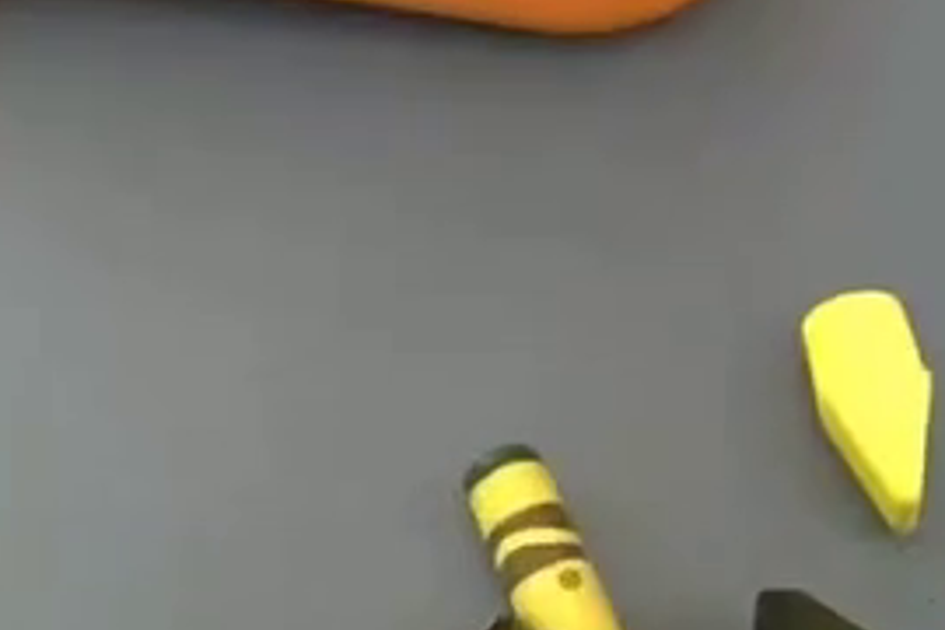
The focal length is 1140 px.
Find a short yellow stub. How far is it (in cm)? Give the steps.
Pixel: (862, 351)
Opposite edges: (850, 296), (908, 530)
Size in pixels = √((908 - 850)² + (530 - 296)²) = 241 px
Physical size ≈ 2.6 cm
Depth = focal length × physical size / size in pixels = 1140 × 2.6 / 241 = 12.3 cm
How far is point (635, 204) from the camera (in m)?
0.136
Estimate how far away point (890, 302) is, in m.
0.119
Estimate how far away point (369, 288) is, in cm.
13.0
